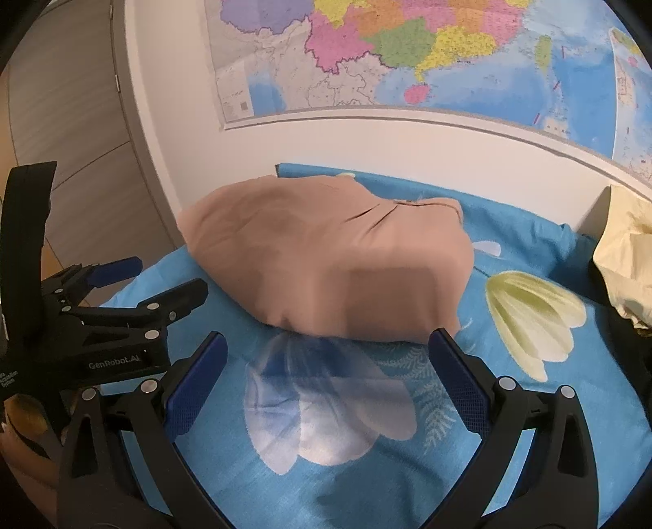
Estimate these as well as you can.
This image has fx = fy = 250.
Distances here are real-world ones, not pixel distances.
- dist pixel (353, 151) to pixel (342, 295)?
- 10.6 in
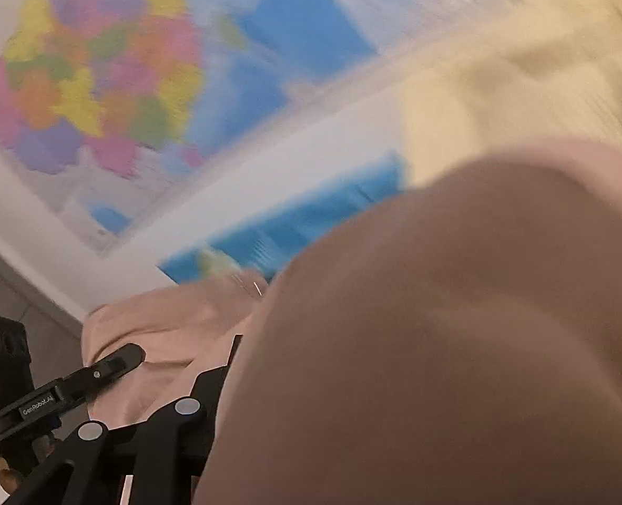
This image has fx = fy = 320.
- dist pixel (251, 191) to pixel (414, 22)?
- 12.0 in
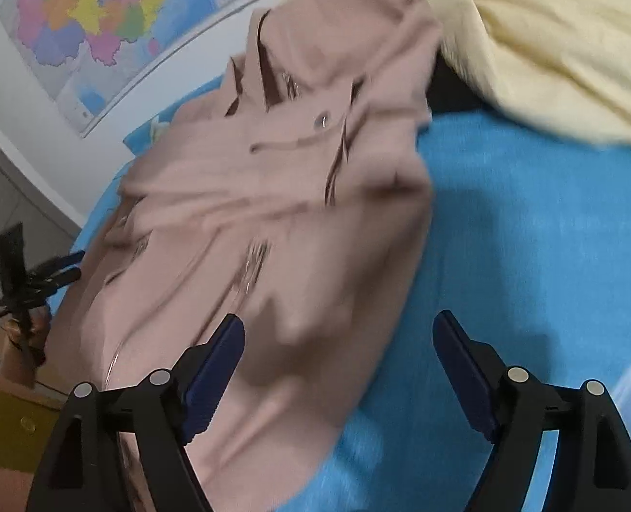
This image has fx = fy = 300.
- dist pixel (371, 350) to pixel (462, 423)?
- 2.3 in
